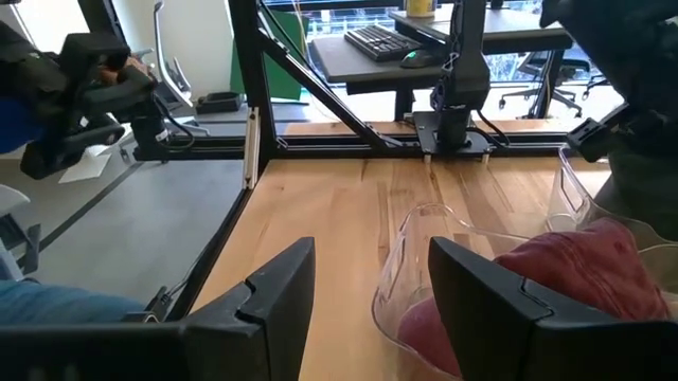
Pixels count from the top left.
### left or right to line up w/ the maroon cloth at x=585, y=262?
right

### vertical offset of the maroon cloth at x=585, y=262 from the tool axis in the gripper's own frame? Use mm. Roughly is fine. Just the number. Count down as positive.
86

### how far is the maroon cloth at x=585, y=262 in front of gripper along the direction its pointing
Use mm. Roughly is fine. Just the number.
127

